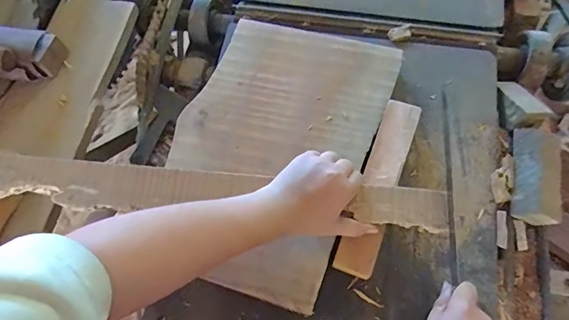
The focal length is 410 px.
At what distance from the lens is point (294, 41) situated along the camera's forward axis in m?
0.58

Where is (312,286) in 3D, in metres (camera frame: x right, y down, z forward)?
(0.031, 0.140, 0.452)

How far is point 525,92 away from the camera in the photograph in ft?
1.83

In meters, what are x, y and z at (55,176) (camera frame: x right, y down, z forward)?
(-0.251, 0.018, 0.448)

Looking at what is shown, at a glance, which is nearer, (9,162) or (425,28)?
(9,162)

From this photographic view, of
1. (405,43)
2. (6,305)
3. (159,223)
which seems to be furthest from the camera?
(405,43)

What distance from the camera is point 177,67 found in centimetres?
65.0

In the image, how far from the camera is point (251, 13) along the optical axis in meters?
0.64

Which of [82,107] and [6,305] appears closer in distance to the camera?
[6,305]

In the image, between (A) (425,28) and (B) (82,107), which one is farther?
(A) (425,28)

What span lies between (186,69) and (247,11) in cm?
13.2

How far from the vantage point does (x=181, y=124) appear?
54.3cm

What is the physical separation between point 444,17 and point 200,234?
0.51 m

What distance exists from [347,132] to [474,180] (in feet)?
0.56

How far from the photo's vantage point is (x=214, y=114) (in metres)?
0.54

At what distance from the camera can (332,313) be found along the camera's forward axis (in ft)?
1.52

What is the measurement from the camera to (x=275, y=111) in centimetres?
53.7

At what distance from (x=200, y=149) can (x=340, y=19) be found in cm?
31.0

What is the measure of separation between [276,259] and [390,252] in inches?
5.48

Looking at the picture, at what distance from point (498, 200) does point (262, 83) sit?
334mm

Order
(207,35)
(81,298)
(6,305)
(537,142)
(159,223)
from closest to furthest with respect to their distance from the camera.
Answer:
(6,305) → (81,298) → (159,223) → (537,142) → (207,35)

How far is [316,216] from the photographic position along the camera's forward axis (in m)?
0.41

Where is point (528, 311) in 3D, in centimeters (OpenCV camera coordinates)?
(28.7, 17.9, 48.2)
